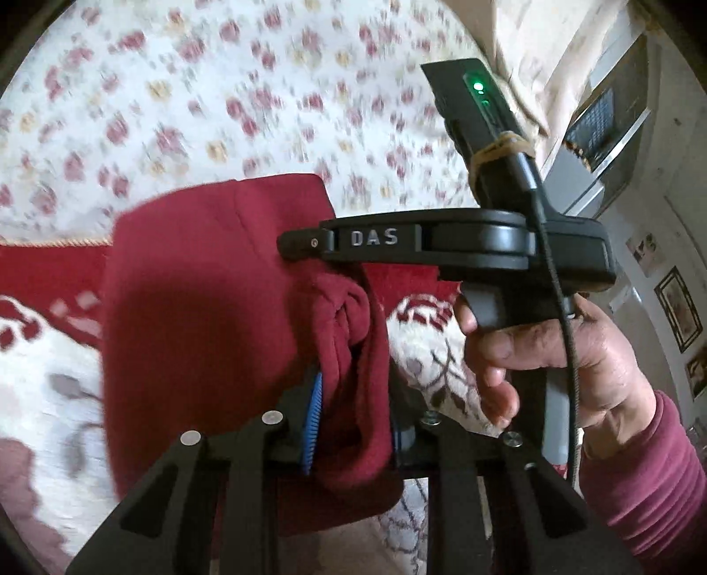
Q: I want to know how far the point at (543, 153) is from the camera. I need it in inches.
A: It's 23.8 inches away.
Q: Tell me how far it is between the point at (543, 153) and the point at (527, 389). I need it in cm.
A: That's roughly 86.1 centimeters.
